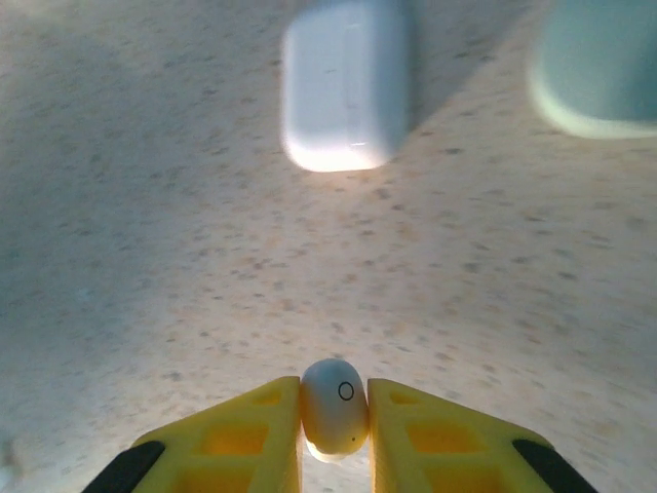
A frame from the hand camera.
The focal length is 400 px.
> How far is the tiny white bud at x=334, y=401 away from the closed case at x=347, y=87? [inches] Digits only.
4
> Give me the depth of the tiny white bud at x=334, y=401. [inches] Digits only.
3
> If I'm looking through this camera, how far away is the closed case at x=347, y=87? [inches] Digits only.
5
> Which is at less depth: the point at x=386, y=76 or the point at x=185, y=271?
point at x=386, y=76
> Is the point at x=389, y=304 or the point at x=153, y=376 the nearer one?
point at x=389, y=304
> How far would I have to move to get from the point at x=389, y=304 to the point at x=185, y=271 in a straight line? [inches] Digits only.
4
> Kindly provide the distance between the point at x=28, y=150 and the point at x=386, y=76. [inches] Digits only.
9
